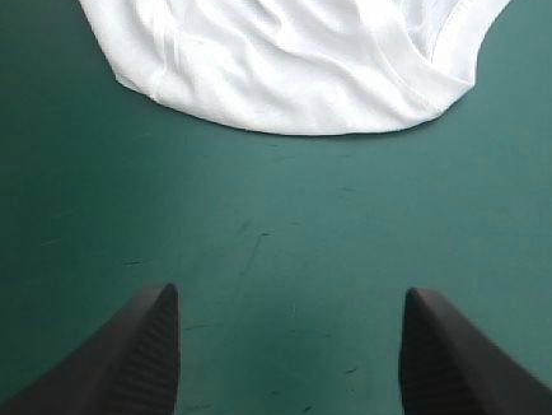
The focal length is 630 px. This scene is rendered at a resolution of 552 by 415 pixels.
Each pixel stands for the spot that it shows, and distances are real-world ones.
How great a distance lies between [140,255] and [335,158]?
13.2cm

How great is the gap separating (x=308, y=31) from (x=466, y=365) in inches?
13.13

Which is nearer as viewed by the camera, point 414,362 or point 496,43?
point 414,362

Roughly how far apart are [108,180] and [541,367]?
0.910 ft

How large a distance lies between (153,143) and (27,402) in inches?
12.60

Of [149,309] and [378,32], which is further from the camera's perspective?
[378,32]

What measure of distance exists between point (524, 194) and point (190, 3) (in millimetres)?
241

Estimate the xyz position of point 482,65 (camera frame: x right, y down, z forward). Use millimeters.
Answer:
(134, -92, 401)

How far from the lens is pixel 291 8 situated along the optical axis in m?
0.397

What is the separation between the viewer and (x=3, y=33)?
15.86 inches

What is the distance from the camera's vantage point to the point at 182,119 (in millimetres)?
394

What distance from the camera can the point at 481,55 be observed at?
0.403 m

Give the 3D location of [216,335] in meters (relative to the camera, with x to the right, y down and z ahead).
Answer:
(-0.034, 0.074, 0.371)

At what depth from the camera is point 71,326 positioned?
0.371 metres

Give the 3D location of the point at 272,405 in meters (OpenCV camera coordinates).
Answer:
(-0.002, 0.111, 0.365)

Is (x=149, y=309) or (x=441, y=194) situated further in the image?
(x=441, y=194)

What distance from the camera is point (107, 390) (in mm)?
84

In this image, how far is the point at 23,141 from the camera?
0.390 meters

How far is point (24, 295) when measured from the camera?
0.374 metres

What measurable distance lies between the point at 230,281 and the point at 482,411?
300 mm

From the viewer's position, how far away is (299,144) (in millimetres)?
392
